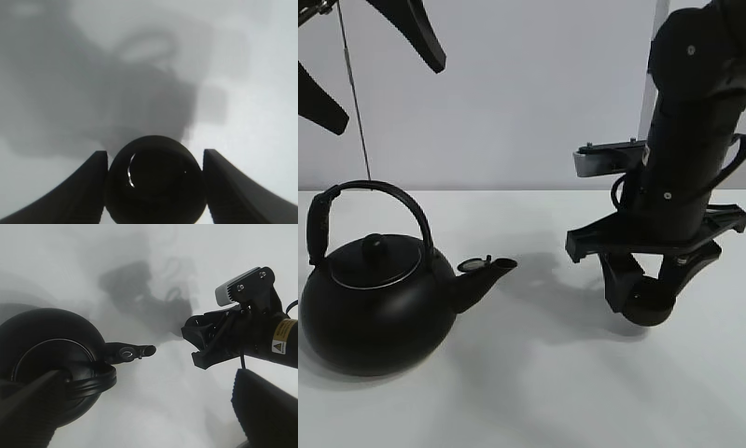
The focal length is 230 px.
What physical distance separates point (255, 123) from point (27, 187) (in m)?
0.172

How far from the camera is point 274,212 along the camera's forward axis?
0.065 metres

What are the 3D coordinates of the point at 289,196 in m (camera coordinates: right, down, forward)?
(0.107, 0.070, 0.179)

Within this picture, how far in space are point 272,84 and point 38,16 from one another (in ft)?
0.510

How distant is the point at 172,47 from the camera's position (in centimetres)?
14.9

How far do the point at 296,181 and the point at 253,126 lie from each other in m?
0.057

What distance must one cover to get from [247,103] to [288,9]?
2.47 inches

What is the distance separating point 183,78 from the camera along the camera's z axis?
155 mm

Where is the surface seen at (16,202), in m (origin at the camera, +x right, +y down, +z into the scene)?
(-0.101, 0.074, 0.178)

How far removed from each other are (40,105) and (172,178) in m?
0.099

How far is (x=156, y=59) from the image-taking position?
5.94 inches

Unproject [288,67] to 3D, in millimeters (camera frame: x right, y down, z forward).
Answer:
(92, -24, 155)

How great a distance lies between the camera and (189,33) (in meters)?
0.147

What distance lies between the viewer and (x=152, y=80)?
155 millimetres

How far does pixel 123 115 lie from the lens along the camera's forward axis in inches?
6.34

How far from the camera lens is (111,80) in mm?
154

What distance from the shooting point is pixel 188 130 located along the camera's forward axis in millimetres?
165

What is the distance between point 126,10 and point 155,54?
3.2 centimetres
